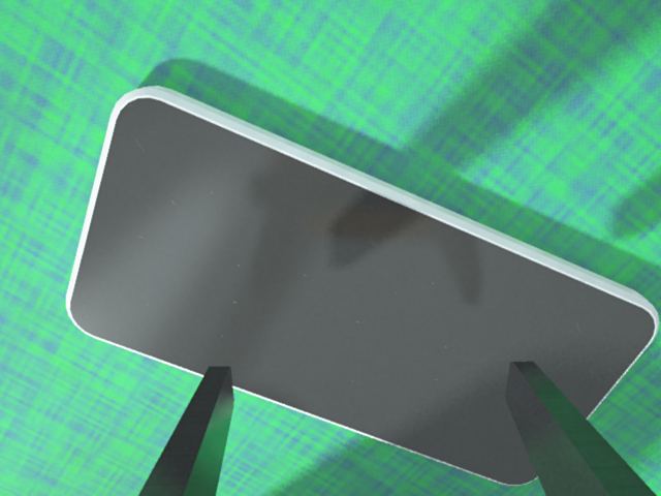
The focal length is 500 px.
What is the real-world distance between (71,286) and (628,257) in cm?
15.3

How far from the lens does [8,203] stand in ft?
0.451

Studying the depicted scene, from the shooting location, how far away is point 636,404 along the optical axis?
6.20 inches

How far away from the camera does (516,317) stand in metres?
0.137

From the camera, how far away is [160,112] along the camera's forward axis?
0.118 m

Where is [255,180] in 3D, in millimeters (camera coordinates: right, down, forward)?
(-19, -17, 124)

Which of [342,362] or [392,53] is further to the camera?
[342,362]

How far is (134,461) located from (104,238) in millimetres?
88

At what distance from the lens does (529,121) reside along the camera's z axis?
0.124m

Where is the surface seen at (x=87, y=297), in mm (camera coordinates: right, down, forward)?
(-67, 14, 139)

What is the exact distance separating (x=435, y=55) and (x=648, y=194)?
0.220 feet

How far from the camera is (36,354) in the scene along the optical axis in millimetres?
157

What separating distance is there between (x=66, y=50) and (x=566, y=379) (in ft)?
0.521

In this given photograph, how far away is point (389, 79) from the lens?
4.79 inches

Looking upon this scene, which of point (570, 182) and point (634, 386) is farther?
point (634, 386)

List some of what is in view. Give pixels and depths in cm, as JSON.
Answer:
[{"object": "phone", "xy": [335, 287], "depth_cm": 13.5}]

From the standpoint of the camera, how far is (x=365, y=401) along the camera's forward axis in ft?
0.493
